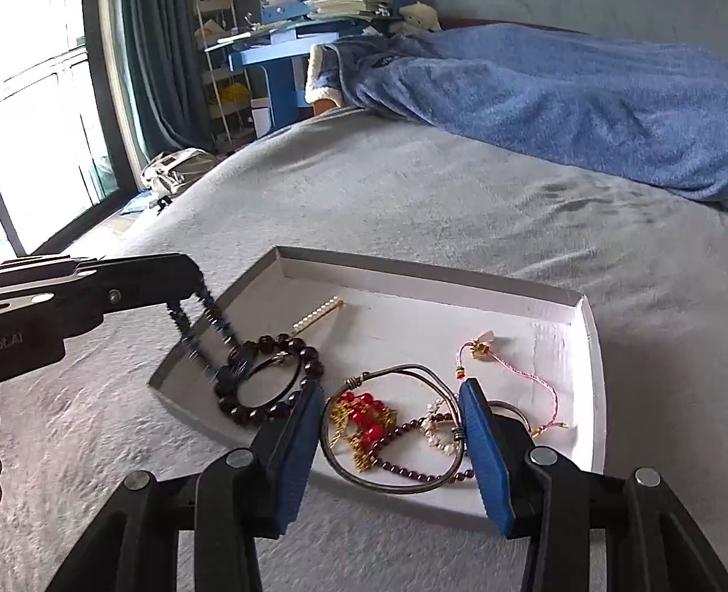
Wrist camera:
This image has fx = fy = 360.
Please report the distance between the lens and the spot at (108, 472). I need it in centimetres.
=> The spot at (108, 472) sits about 19.8 centimetres away.
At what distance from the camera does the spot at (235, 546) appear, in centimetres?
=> Estimated at 5.2 centimetres.
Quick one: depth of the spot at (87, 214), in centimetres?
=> 154.9 centimetres, roughly.
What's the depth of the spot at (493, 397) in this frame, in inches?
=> Its depth is about 9.0 inches.
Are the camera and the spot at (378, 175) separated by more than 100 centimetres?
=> no
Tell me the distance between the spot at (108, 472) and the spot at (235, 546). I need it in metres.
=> 0.243 metres or so.
